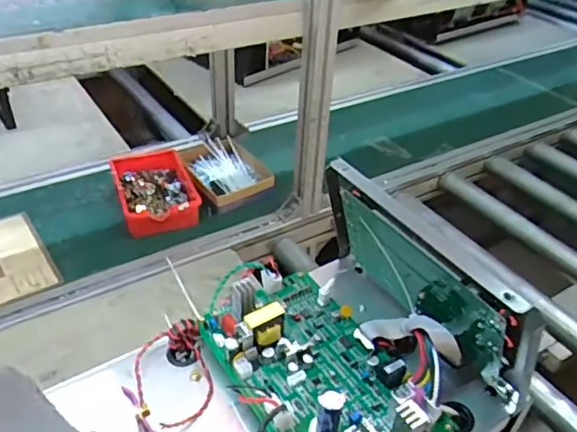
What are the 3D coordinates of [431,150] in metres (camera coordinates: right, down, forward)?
(0.355, -0.164, 1.371)

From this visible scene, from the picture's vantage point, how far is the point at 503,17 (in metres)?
2.140

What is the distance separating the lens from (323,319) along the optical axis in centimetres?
50.7

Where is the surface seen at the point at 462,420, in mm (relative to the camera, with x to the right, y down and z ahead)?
(143, 169, 453)

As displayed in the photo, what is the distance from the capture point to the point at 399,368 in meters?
0.450

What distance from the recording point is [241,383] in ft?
1.477

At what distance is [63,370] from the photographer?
2.501 ft

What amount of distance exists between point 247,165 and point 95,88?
30.30 inches

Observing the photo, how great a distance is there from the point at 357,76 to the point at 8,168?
109.1cm

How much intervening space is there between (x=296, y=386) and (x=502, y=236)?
889mm

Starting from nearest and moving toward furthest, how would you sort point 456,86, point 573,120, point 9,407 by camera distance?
point 9,407 < point 573,120 < point 456,86

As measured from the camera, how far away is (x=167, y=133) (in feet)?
4.446

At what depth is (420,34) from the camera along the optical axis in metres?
1.841

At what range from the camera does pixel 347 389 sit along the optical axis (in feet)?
1.481

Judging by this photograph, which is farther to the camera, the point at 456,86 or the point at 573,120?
the point at 456,86

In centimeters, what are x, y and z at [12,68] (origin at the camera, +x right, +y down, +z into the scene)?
(-33.3, -17.8, 67.2)

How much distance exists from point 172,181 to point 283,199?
8.76 inches

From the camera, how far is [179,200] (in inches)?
40.83

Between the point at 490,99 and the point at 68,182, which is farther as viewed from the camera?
the point at 490,99

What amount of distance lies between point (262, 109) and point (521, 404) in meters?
1.386

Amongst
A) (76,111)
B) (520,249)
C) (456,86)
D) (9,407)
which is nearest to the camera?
(9,407)

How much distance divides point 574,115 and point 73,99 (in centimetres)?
133.1

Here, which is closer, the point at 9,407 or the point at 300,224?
the point at 9,407
